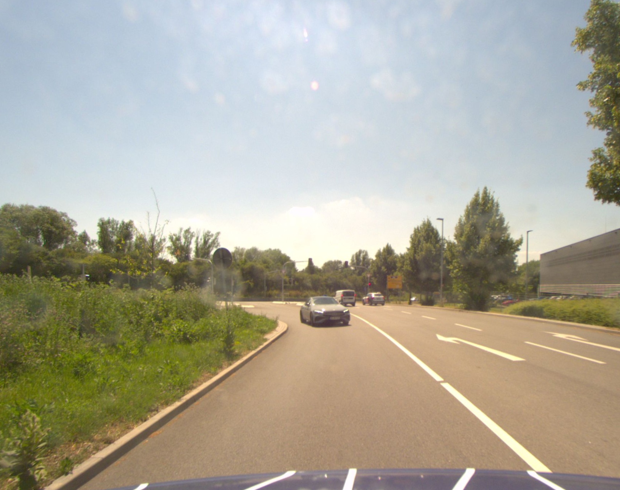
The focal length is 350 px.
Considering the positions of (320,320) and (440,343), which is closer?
(440,343)

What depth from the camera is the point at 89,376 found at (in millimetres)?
5904

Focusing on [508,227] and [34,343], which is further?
[508,227]

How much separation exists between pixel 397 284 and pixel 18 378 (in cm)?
4466

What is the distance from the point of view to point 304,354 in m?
9.48

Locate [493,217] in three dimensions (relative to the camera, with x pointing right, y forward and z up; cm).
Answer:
(1301, 2360, 194)

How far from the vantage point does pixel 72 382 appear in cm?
558

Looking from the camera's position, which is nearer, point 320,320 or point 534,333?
point 534,333

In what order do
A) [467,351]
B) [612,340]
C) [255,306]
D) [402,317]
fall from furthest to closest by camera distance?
[255,306] → [402,317] → [612,340] → [467,351]

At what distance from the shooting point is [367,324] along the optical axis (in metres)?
17.8

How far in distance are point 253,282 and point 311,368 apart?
66074mm

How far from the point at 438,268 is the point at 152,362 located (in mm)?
33855

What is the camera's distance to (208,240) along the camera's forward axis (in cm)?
7852

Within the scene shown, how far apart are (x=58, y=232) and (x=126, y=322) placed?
6345 cm

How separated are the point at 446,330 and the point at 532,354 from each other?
18.2 feet

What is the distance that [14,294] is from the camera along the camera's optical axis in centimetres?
803

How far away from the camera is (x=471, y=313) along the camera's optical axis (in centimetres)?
2149

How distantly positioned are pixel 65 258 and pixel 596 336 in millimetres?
62135

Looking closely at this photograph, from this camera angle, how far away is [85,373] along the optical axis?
19.0ft

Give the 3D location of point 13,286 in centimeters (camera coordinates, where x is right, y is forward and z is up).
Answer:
(-699, 924, -108)

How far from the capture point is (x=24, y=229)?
209 ft

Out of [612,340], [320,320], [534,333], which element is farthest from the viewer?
[320,320]

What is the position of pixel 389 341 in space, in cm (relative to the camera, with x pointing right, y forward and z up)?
(265, 1090, -317)
